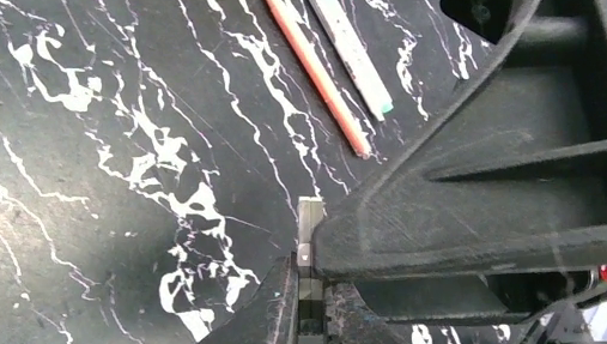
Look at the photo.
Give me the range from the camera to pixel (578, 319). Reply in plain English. Measured from the camera, pixel (578, 319) is 532 mm away.
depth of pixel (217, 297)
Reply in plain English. The camera sees pixel (217, 297) at a depth of 280 mm.
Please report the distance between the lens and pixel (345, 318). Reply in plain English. The photo places pixel (345, 318) at a depth of 99 mm.
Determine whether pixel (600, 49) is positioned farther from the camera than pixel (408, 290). No.
